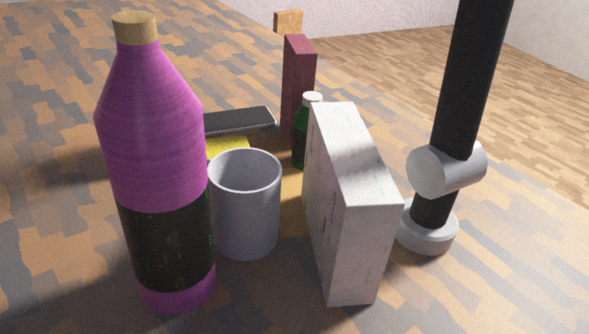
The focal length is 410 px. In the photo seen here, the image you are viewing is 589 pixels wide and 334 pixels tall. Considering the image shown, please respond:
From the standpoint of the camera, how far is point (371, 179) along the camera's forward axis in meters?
0.41

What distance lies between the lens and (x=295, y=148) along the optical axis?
65.8 centimetres

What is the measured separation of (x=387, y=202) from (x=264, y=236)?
181mm

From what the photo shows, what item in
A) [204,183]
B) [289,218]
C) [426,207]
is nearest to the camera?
[204,183]

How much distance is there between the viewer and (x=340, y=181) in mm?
404

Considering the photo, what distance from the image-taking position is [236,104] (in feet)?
2.74

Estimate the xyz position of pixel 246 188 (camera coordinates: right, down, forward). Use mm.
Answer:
(-65, 30, 556)

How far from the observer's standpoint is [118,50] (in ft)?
1.00

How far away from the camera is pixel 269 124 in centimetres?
77.1

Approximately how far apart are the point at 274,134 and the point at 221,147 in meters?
0.13

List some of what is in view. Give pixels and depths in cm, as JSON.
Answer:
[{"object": "bottle", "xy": [157, 168], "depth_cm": 33.2}, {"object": "box", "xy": [295, 79], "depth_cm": 63.9}, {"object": "mug", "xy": [244, 211], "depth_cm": 46.6}]

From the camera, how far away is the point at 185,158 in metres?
0.34

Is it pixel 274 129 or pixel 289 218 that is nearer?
pixel 289 218

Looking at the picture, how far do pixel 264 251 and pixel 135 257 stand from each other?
16.8cm

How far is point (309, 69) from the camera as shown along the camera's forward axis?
634 mm

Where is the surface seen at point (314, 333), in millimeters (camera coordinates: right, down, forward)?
(22, 182, 446)

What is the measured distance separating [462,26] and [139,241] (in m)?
0.38

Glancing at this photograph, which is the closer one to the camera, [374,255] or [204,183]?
[204,183]
